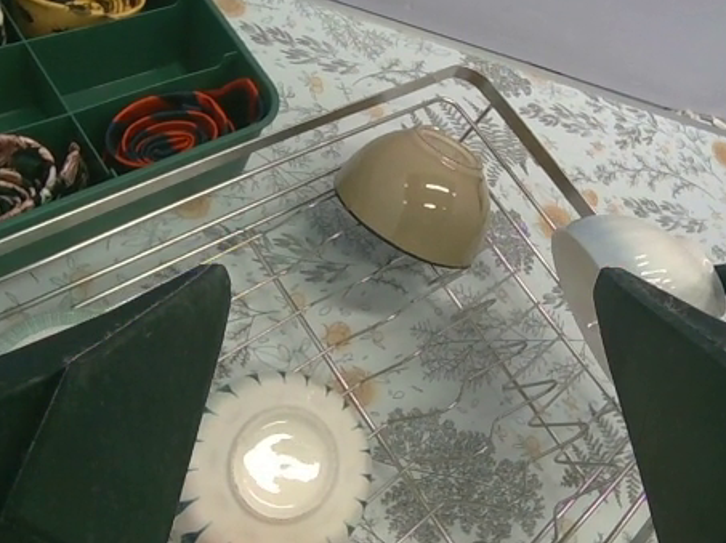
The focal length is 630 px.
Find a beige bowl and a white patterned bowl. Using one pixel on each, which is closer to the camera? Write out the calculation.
Beige bowl: at (414, 185), depth ≈ 39.2 cm
White patterned bowl: at (274, 495), depth ≈ 30.7 cm
Depths: 30.7 < 39.2
Closer: white patterned bowl
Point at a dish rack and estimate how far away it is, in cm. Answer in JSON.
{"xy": [505, 479], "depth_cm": 44.0}
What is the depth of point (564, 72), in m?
0.715
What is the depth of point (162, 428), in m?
0.113
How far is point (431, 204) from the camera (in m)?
0.393
